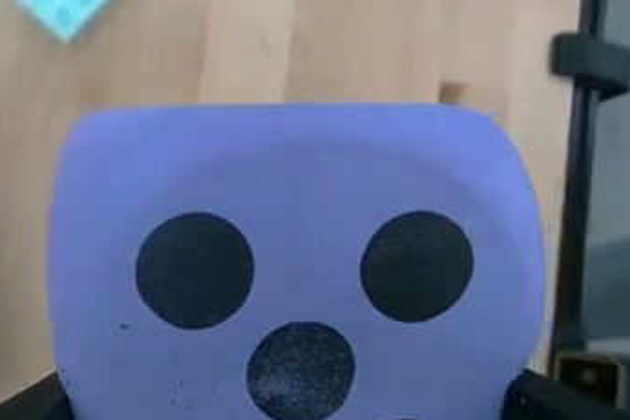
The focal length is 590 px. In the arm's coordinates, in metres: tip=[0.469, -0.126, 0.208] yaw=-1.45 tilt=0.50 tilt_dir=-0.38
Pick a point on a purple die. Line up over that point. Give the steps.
Purple die: at (296, 243)
Where the gripper would land: (285, 379)
Offset right in the picture ≈ -0.007 m
Offset up in the picture ≈ 0.021 m
Picture right, in the arm's axes = (cos(yaw), sin(yaw)) = (cos(-1.45), sin(-1.45)) = (0.121, -0.993)
Picture up, in the arm's axes = (-sin(yaw), cos(yaw)) = (0.993, 0.121)
Move = offset right * picture right + offset up * picture up = -0.007 * (0.121, -0.993) + 0.021 * (0.993, 0.121) = (0.020, 0.009) m
Goal = tip + move = (0.469, -0.126) + (0.020, 0.009) = (0.489, -0.117) m
Length of the move = sqrt(0.020^2 + 0.009^2) = 0.022 m
Lined up already (within 0.02 m)? 0.022 >= 0.02, so no
